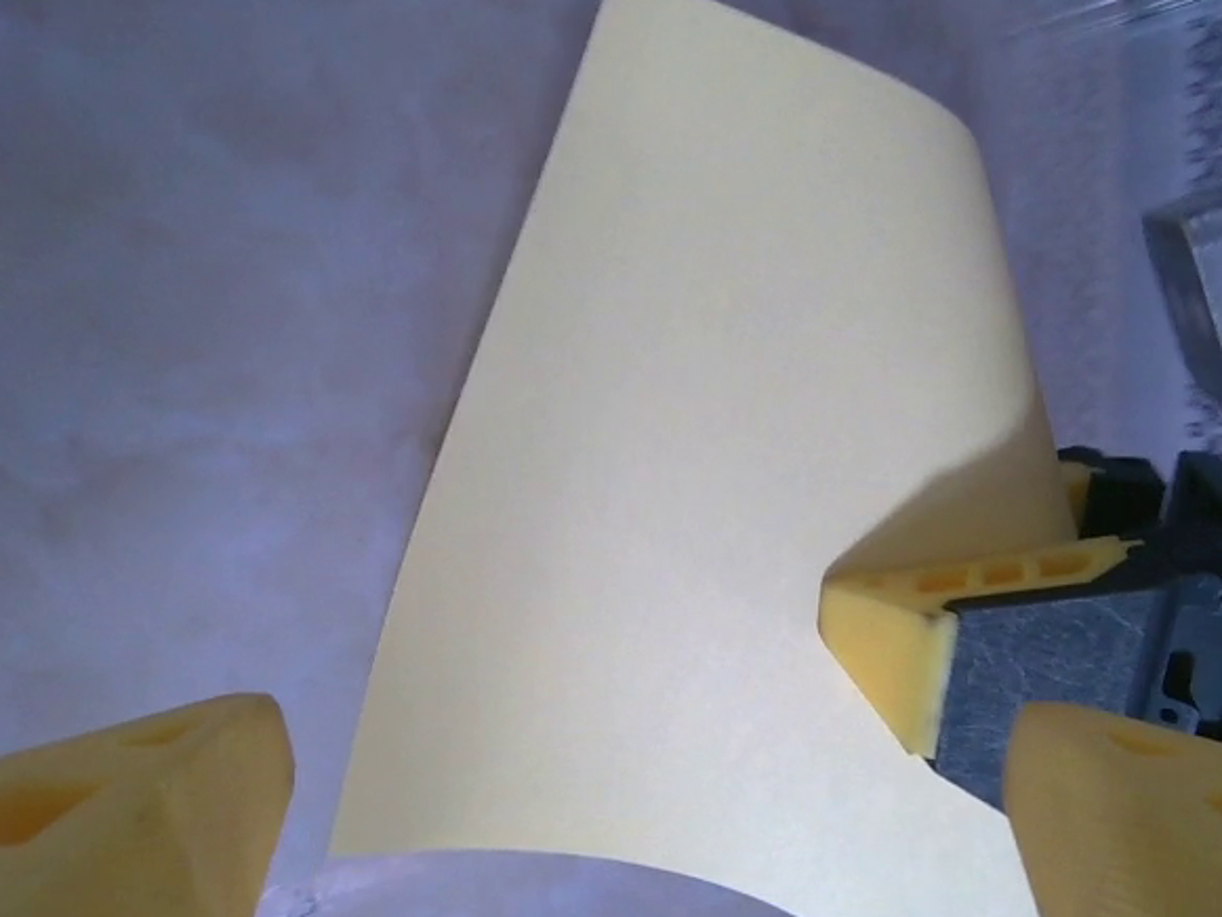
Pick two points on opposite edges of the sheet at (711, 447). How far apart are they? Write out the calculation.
Actual size: about 14.4 cm
Endpoints: (457, 406), (1070, 505)
Apparent size = sqrt((1070 - 457)^2 + (505 - 406)^2) = 621 px
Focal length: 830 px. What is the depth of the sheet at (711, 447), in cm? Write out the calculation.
Distance from the camera = focal length * actual size / apparent size = 830 * 14.4 / 621 = 19.2 cm
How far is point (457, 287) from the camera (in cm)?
20.0
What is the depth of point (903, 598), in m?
0.166
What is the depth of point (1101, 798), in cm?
7.7
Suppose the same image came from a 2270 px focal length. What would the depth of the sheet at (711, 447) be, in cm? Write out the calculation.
Distance from the camera = focal length * actual size / apparent size = 2270 * 14.4 / 621 = 52.6 cm
